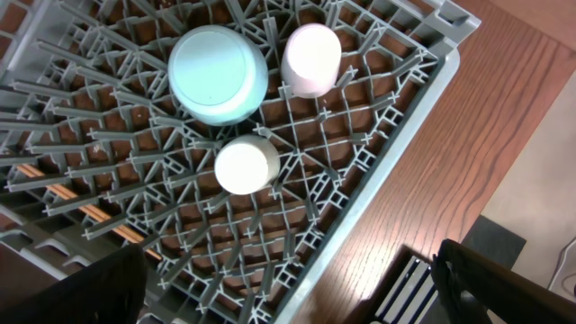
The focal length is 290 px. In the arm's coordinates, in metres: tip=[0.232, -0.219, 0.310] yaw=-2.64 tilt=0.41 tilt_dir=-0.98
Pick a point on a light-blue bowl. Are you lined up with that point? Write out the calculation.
Light-blue bowl: pixel (217, 63)
Spot straight below the gripper: (294, 180)
Error right in the picture: about -0.084 m
Error up in the picture: about 0.134 m
Picture right, in the arm's axes = (cos(yaw), sin(yaw)) = (cos(-2.64), sin(-2.64)) = (-0.877, -0.481)
Picture up, in the arm's axes = (-sin(yaw), cos(yaw)) = (0.481, -0.877)
Move = error right * picture right + error up * picture up = -0.084 * (-0.877, -0.481) + 0.134 * (0.481, -0.877) = (0.138, -0.077) m
New position = tip + move = (0.232, -0.219) + (0.138, -0.077) = (0.370, -0.296) m
Length of the move = sqrt(0.138^2 + (-0.077)^2) = 0.158 m
Lined up (within 0.02 m)? 0.158 >= 0.02, so no
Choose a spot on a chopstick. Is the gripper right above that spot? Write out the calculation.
Chopstick: pixel (96, 214)
Spot straight below the gripper: (294, 180)
Error right in the picture: about -0.281 m
Error up in the picture: about -0.052 m
Picture right, in the arm's axes = (cos(yaw), sin(yaw)) = (cos(-2.64), sin(-2.64)) = (-0.877, -0.481)
Picture up, in the arm's axes = (-sin(yaw), cos(yaw)) = (0.481, -0.877)
Move = error right * picture right + error up * picture up = -0.281 * (-0.877, -0.481) + (-0.052) * (0.481, -0.877) = (0.221, 0.181) m
New position = tip + move = (0.232, -0.219) + (0.221, 0.181) = (0.453, -0.038) m
Length of the move = sqrt(0.221^2 + 0.181^2) = 0.286 m
Lined up (within 0.02 m)? 0.286 >= 0.02, so no
